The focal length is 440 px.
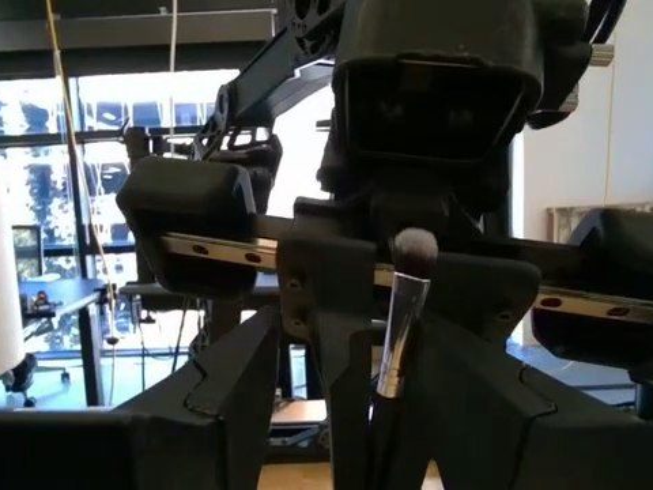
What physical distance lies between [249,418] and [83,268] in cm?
345.4

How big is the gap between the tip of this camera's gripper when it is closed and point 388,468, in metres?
0.038

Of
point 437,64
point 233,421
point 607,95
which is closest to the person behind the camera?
point 233,421

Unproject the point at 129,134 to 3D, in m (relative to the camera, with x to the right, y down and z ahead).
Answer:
(-0.487, -0.275, 1.061)

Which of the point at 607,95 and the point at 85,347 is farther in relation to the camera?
the point at 607,95

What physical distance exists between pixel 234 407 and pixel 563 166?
356.5cm

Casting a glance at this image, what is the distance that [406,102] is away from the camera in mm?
122

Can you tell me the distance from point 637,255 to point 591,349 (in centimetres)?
5.0

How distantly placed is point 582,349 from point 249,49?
121.47 inches

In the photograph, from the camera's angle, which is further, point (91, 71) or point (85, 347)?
point (91, 71)

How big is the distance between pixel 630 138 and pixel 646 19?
0.768 m

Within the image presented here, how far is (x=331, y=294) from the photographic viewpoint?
0.129m

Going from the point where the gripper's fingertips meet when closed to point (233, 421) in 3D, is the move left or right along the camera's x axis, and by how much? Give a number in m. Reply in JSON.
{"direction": "left", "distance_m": 0.017}

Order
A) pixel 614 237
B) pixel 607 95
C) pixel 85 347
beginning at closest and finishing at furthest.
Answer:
pixel 614 237 → pixel 85 347 → pixel 607 95

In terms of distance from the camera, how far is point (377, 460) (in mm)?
113

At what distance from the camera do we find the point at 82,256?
3.044m

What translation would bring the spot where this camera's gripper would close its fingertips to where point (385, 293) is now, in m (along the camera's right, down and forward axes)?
(0.014, -0.005, 0.027)

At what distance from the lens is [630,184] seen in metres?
3.183

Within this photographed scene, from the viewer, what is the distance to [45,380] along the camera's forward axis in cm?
286.4

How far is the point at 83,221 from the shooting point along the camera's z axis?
9.985 feet

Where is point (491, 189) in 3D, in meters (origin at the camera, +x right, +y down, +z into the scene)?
(0.053, -0.018, 0.145)

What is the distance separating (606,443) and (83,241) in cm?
349.9

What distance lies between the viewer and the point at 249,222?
0.521 ft

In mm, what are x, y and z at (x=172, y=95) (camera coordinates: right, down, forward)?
(-1011, -974, 2822)

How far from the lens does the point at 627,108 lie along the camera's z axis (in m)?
3.102

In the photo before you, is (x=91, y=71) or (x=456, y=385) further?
(x=91, y=71)

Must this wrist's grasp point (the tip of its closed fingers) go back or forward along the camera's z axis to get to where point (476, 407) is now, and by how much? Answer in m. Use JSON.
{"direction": "back", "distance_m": 0.039}
